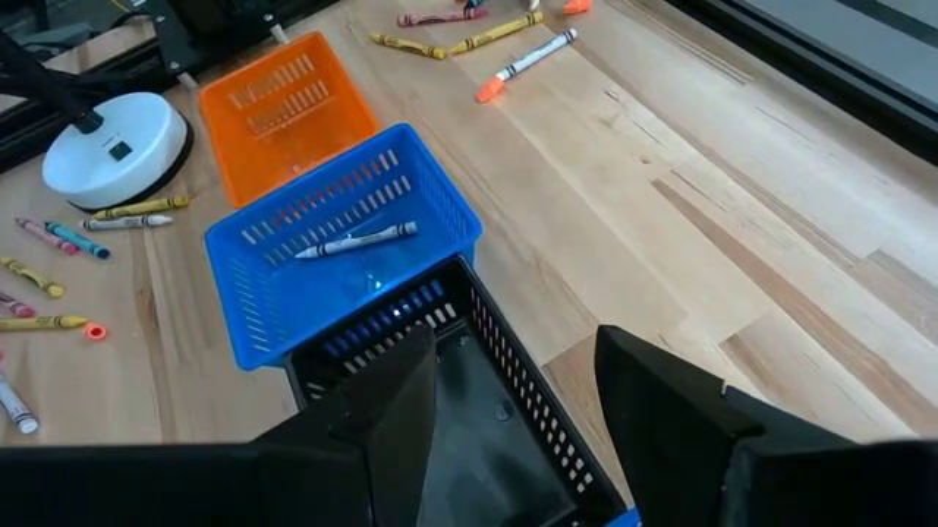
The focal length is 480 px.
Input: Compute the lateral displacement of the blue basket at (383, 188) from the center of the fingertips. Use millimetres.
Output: Left 80 mm.
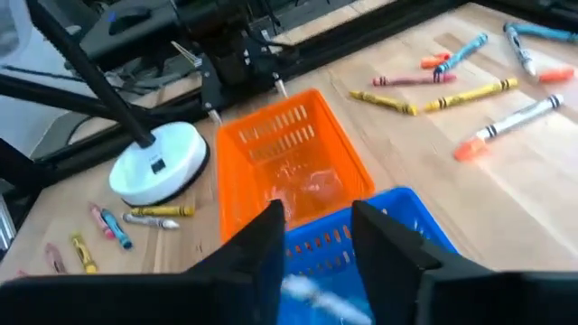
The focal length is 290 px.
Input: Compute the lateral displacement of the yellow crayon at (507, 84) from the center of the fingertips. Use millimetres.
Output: Right 202 mm.
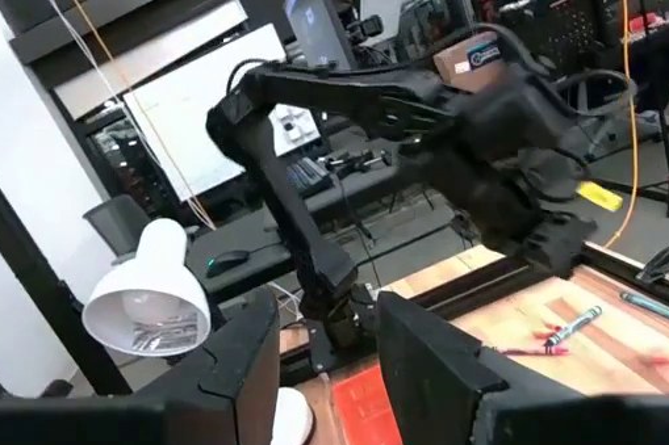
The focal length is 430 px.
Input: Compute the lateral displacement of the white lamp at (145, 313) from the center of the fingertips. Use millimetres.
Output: Left 175 mm.
